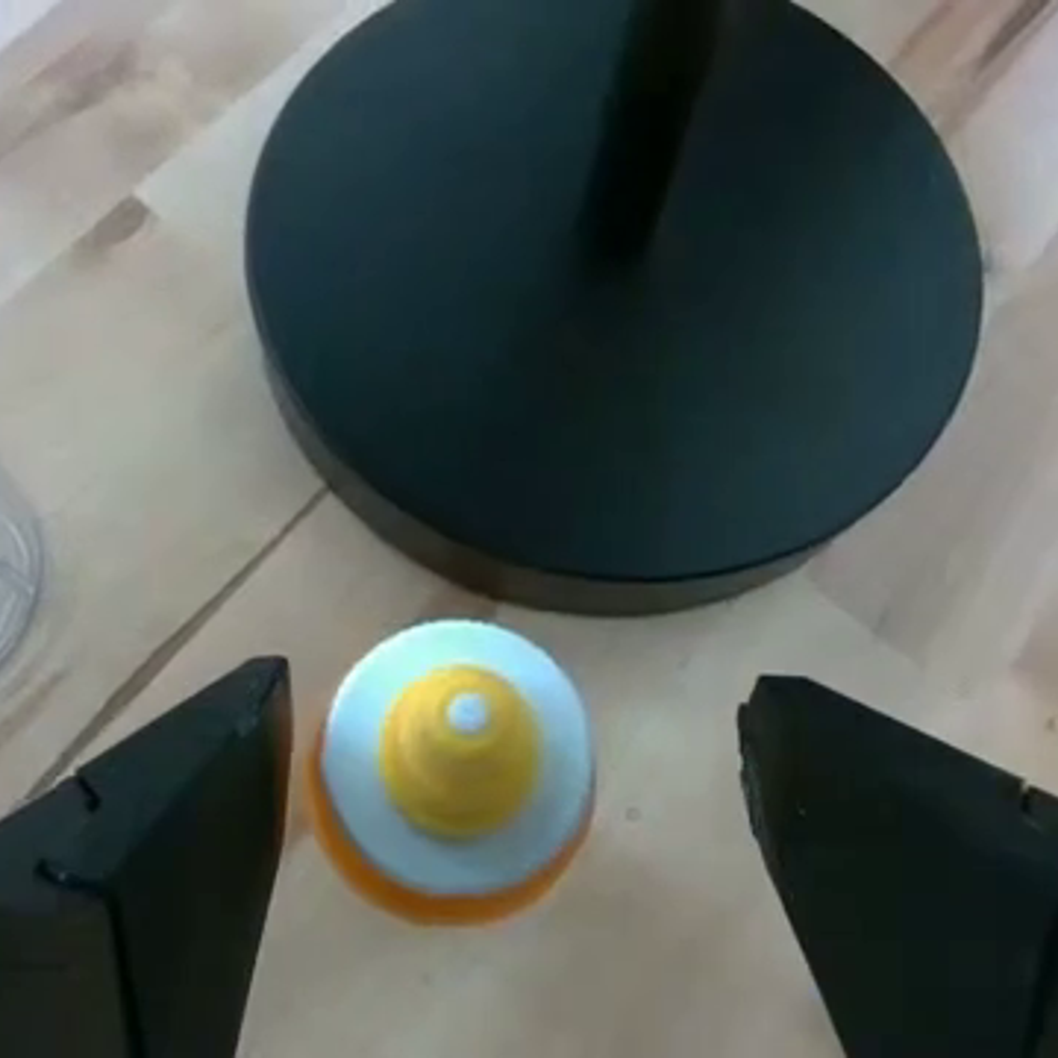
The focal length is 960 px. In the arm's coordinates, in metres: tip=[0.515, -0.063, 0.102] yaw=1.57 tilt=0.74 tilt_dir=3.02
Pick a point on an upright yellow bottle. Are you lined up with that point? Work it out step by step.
Upright yellow bottle: at (454, 768)
Spot straight below the gripper: (527, 704)
Gap right in the image ≈ -0.011 m
Gap up in the image ≈ -0.011 m
Image right, in the arm's axes = (cos(yaw), sin(yaw)) = (cos(1.57), sin(1.57)) = (0.001, 1.000)
Image up, in the arm's axes = (-sin(yaw), cos(yaw)) = (-1.000, 0.001)
Move = gap right · image right + gap up · image up = -0.011 · (0.001, 1.000) + (-0.011) · (-1.000, 0.001) = (0.011, -0.011) m
Target = tip + move = (0.515, -0.063) + (0.011, -0.011) = (0.526, -0.074) m
Distance to move = √(0.011² + (-0.011)²) = 0.016 m
Lined up (within 0.02 m)? 0.016 < 0.02, so yes
